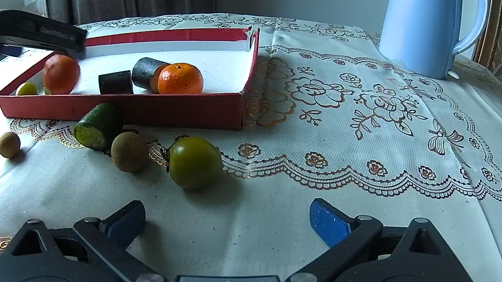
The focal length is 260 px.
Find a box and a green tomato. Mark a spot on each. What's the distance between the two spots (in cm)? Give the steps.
Box: at (224, 54), depth ≈ 34.7 cm
Green tomato: at (195, 161), depth ≈ 15.6 cm
Difference across the image ≈ 13.3 cm
Depth difference = 34.7 - 15.6 = 19.1 cm
Distance = √(difference across the image² + depth difference²) = √(13.3² + 19.1²) = 23.3 cm
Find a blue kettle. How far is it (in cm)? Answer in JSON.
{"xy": [420, 32], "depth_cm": 31.3}
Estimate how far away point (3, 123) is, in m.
0.240
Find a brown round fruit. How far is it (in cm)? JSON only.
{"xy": [129, 150], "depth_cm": 17.1}
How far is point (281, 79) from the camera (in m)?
0.295
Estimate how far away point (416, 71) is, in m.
0.347
